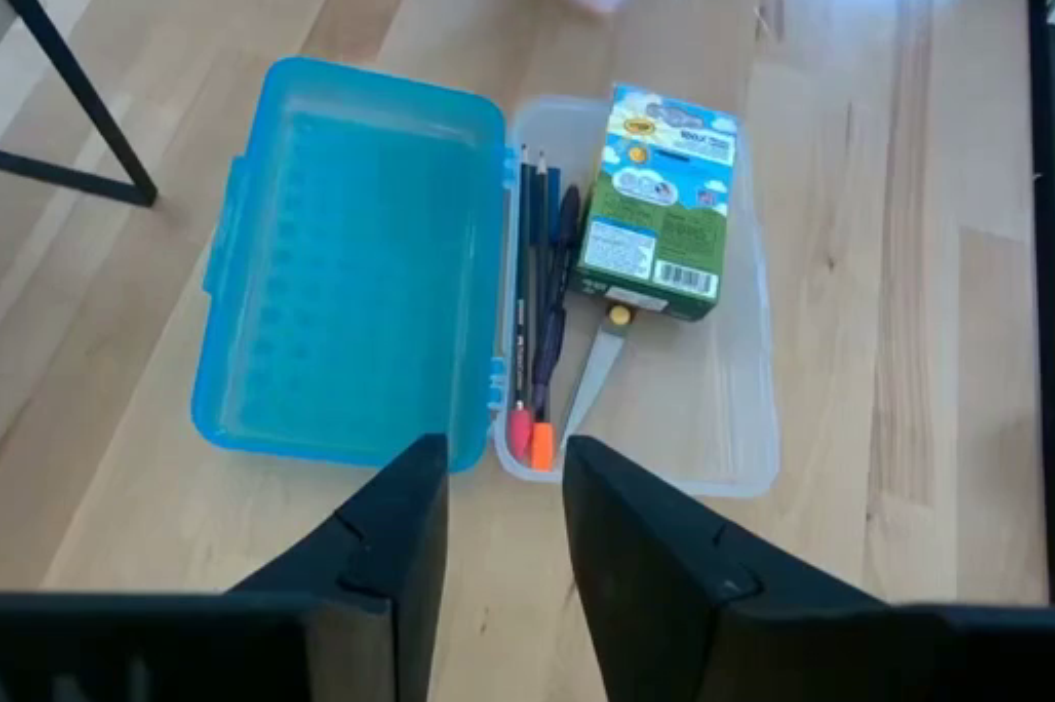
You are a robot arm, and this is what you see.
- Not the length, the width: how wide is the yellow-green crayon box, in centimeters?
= 7.2
